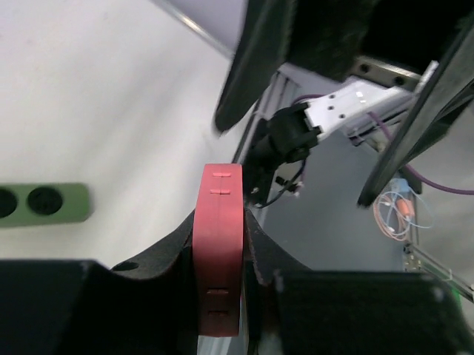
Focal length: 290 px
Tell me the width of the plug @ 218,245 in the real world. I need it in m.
0.016 m
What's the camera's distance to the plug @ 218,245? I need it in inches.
3.7 in
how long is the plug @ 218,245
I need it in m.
0.070 m
